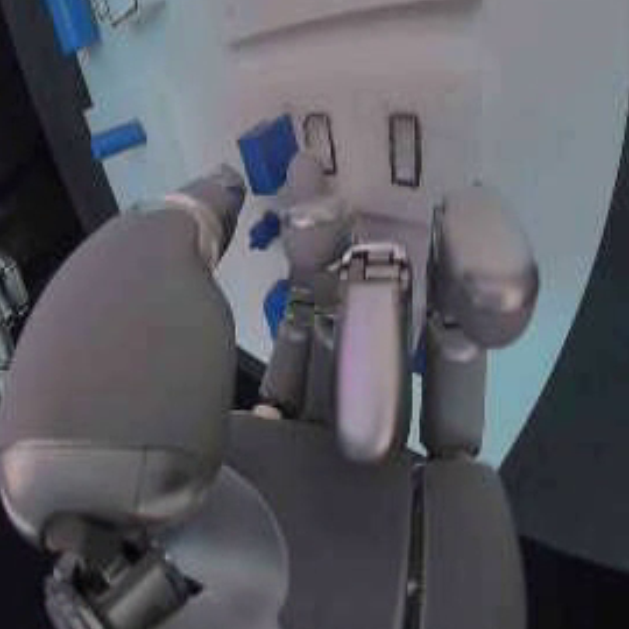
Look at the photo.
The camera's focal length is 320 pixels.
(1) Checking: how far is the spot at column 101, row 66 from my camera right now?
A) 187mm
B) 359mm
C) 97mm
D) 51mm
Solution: A
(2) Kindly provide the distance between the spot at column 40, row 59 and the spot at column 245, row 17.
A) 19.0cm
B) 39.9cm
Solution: B
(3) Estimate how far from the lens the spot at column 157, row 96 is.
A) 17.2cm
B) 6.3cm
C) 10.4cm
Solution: A
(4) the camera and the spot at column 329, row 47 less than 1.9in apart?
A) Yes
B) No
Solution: B
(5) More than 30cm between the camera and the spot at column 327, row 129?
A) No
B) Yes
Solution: A
